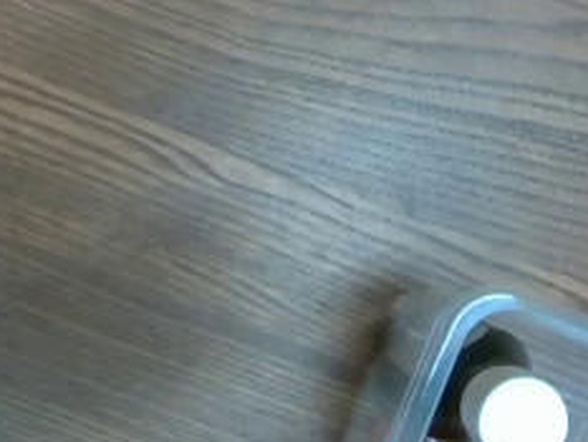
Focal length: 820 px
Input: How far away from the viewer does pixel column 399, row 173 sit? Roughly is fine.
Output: 0.38 meters
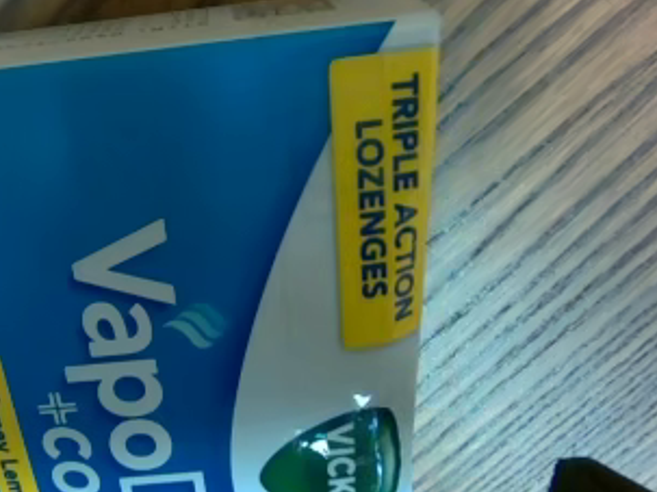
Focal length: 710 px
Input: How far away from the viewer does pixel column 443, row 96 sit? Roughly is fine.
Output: 0.11 meters
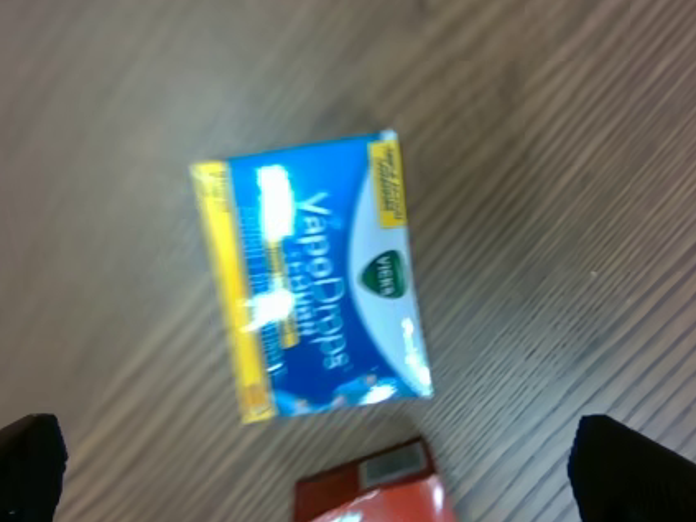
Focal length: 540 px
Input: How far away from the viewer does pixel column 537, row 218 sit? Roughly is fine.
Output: 0.25 meters
